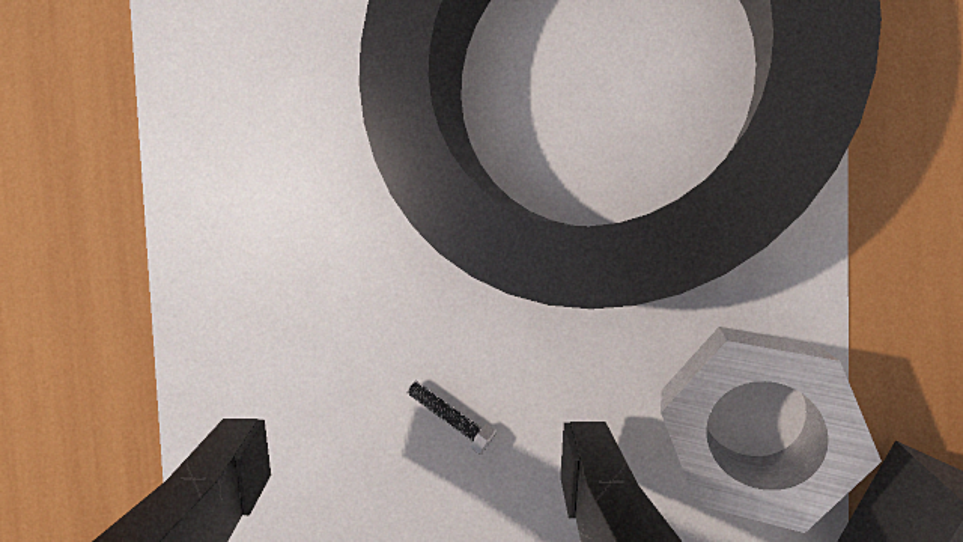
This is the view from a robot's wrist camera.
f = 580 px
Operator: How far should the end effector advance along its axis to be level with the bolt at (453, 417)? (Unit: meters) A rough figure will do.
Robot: 0.02 meters.
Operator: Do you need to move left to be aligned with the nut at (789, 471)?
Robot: No.
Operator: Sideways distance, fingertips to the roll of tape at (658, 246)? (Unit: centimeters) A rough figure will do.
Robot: 6 centimeters right.
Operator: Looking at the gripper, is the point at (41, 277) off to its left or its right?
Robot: Left.
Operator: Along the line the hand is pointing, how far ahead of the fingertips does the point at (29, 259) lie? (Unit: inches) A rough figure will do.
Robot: 3 inches.
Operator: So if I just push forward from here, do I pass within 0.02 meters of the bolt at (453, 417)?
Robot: Yes.
